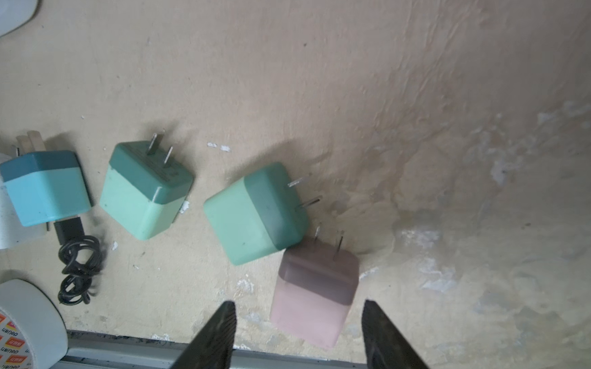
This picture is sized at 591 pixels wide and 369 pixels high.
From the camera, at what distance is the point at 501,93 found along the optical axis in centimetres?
10.2

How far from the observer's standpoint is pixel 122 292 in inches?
7.73

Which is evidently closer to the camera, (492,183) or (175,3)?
(492,183)

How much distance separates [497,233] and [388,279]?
59 mm

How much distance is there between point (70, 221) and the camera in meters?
0.17

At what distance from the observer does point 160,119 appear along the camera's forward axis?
15.2 centimetres

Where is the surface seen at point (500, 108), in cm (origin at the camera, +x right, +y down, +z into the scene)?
(9.4, -3.2, 10.4)

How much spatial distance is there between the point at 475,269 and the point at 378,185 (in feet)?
0.22

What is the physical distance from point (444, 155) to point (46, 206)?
24.7 centimetres

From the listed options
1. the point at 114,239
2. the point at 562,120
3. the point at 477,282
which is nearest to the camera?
the point at 562,120

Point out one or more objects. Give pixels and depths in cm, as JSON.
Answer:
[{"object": "two-tone pink plug", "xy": [314, 289], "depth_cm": 11.1}]

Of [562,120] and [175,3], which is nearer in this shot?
[562,120]

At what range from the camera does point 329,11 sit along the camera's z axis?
4.49 inches

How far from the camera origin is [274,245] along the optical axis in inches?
4.65

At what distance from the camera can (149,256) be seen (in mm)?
179

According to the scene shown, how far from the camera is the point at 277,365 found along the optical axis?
167 millimetres

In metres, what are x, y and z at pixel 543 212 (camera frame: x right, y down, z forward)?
(0.118, 0.012, 0.107)

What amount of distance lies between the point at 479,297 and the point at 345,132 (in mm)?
111
